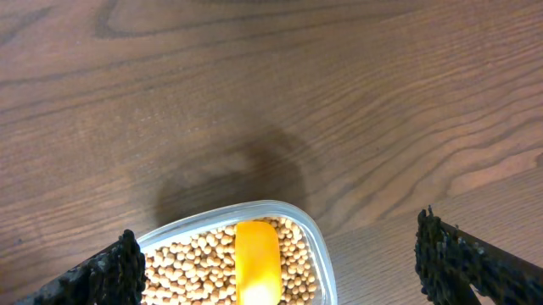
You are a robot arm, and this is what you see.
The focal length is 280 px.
[request] Report the yellow plastic scoop at x=259, y=282's offset above or below the gripper's aim line in the gripper's own frame. I need it in mm. No need to be exact.
[reply] down 84
[request] At what distance from the camera does the yellow plastic scoop at x=259, y=282 appear? I need it in mm. No need to be exact. Digits only.
[reply] 182
[request] What's the sideways correction so the jaws line up with the yellow plastic scoop at x=259, y=282? I need it in mm. No need to be exact.
[reply] left 7
